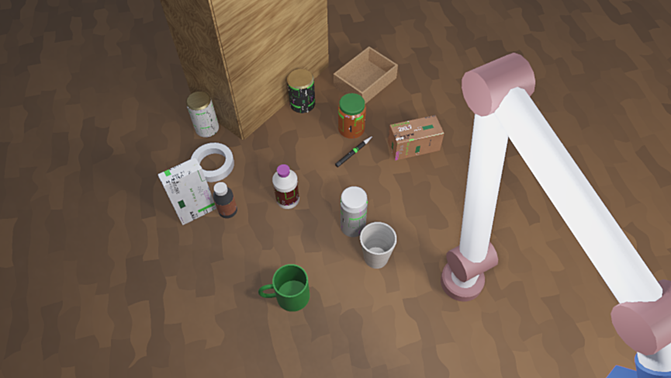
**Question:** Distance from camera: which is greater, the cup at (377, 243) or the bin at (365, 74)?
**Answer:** the bin

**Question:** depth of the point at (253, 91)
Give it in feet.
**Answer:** around 4.8 feet

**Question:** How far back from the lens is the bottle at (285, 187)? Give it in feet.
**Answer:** around 4.4 feet

